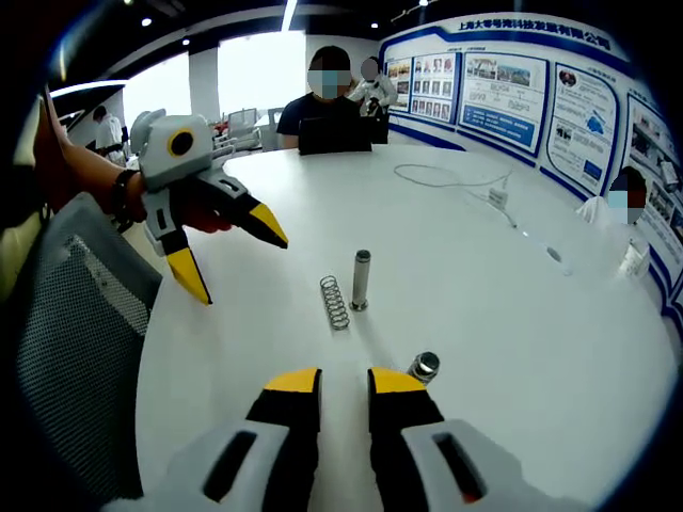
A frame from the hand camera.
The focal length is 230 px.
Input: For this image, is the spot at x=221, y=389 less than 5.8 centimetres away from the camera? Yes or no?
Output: no
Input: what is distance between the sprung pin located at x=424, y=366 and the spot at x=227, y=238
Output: They're about 27.9 centimetres apart.
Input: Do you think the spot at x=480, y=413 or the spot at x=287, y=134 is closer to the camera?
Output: The spot at x=480, y=413 is nearer.
